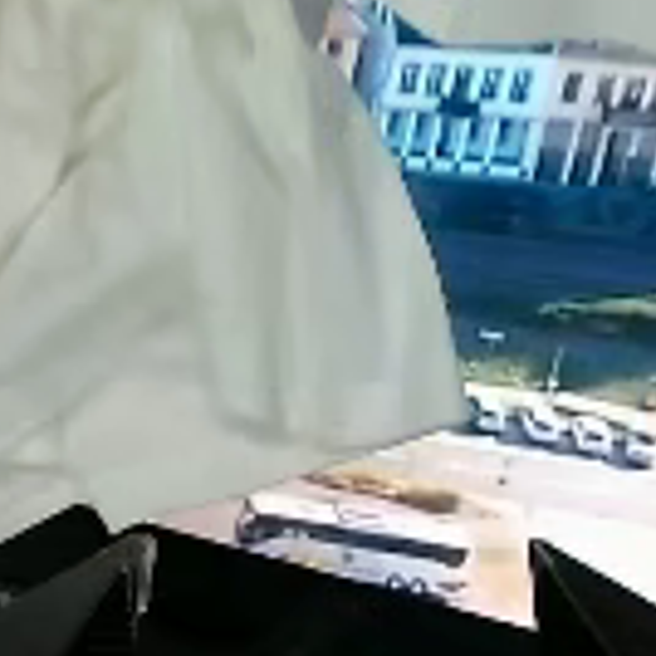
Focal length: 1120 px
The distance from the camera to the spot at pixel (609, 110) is 33.3 centimeters.
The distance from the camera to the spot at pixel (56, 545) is 39.0 centimeters.
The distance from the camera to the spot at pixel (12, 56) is 38.5 centimeters.
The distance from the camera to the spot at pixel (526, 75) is 34.2 centimeters.
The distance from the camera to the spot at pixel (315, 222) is 34.9 centimeters.
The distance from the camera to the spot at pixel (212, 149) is 35.5 centimeters.
